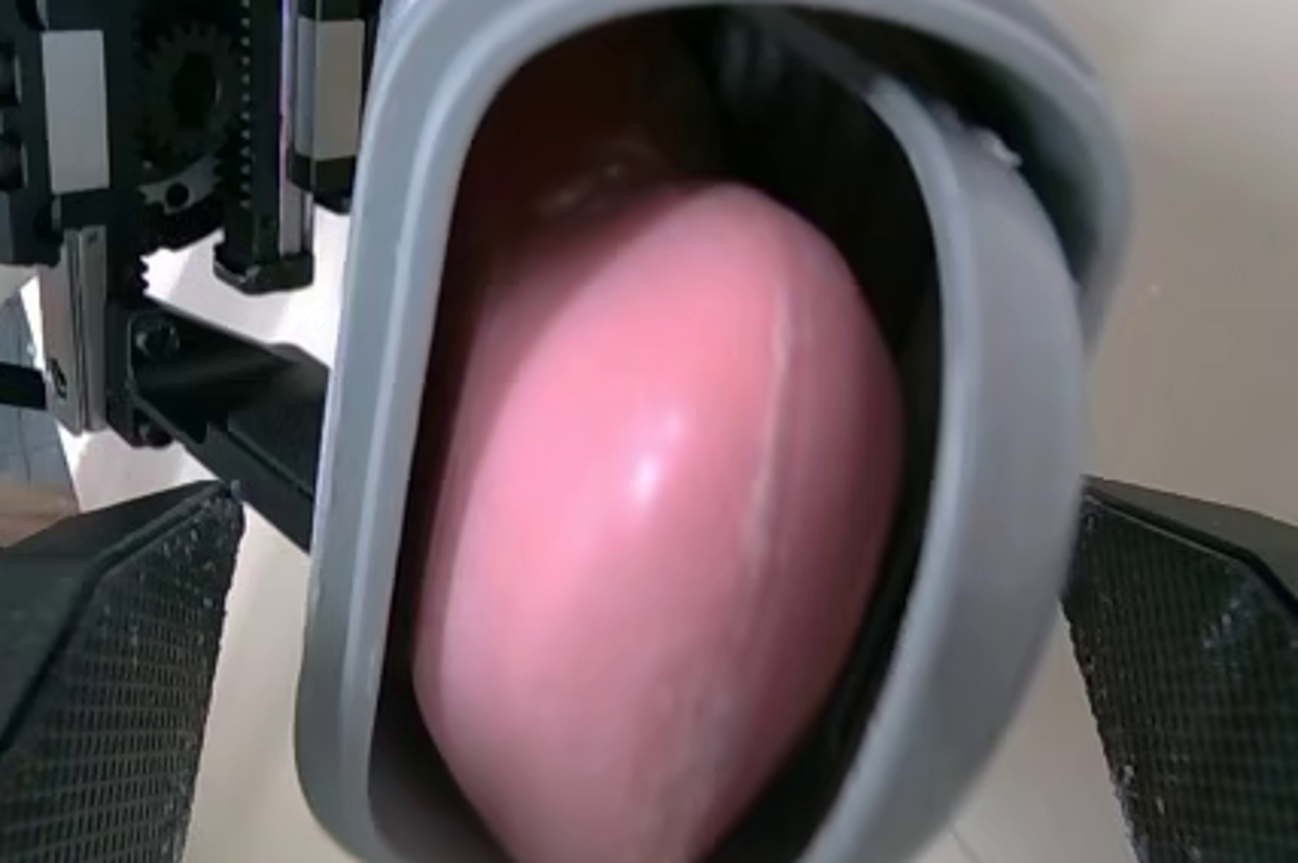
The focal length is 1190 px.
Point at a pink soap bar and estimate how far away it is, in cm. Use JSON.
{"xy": [676, 463], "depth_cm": 5.7}
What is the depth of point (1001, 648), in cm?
7.1
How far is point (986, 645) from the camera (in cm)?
7.0
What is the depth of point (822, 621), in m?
0.062
